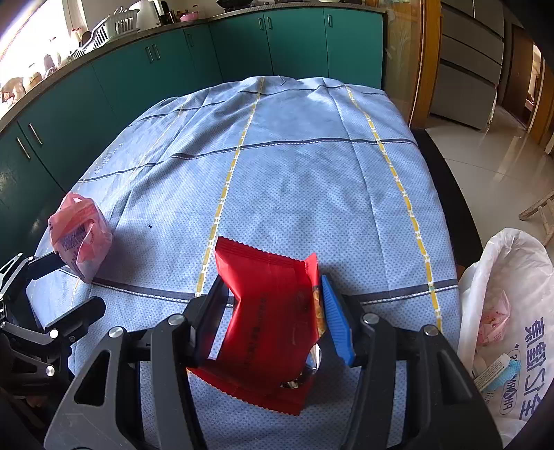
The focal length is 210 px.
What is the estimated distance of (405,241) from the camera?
0.135m

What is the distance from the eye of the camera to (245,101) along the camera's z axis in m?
0.303

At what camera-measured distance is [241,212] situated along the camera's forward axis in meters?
0.169

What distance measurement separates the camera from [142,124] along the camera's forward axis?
0.344 meters

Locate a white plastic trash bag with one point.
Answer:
(512, 312)

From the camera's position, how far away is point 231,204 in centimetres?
17.5

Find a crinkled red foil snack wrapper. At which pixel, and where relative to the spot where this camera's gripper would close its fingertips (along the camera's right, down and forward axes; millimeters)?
(270, 312), offset (-3, 4, -36)

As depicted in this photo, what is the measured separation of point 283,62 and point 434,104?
1197 millimetres

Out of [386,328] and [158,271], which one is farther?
[158,271]

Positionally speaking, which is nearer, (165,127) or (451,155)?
(165,127)

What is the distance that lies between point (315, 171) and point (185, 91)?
1270mm

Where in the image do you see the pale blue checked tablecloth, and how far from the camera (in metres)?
(294, 173), 0.188 metres

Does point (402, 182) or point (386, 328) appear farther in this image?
point (402, 182)

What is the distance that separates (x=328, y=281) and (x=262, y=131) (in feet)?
0.663

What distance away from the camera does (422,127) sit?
1046 mm

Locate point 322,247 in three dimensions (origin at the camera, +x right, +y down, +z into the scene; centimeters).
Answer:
(3.3, 1.6, 14.2)

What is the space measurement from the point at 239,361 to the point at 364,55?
1.776m

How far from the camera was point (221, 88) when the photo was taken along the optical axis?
1.182 ft

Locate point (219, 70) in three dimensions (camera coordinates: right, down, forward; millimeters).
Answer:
(-440, -1231, 1335)

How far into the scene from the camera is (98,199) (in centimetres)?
22.4
